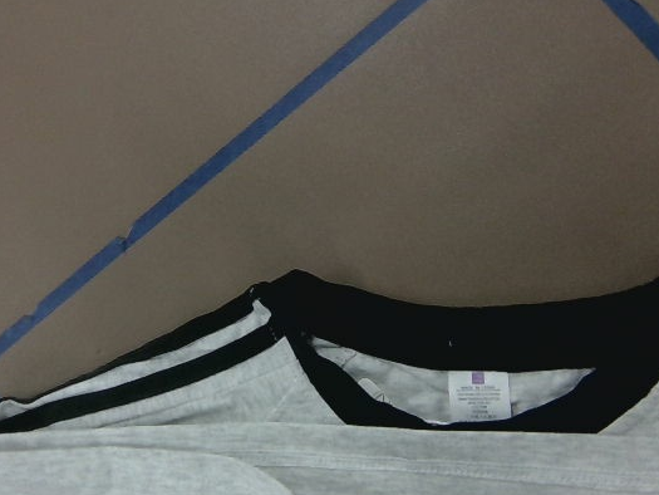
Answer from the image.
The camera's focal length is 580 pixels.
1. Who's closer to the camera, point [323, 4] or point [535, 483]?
Point [535, 483].
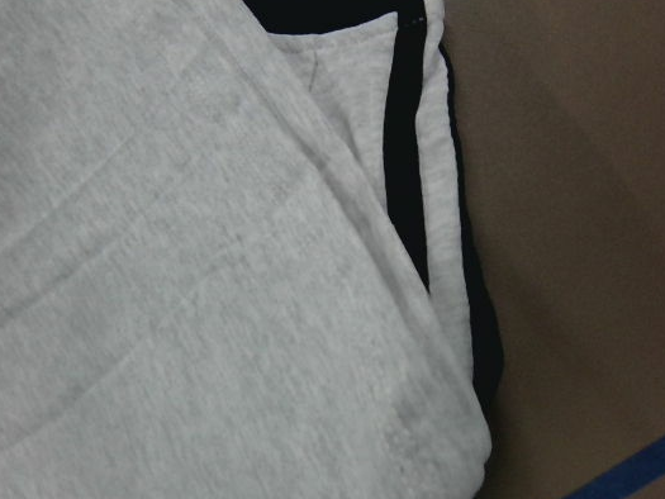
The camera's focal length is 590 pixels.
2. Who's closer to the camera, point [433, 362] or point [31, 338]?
Point [433, 362].
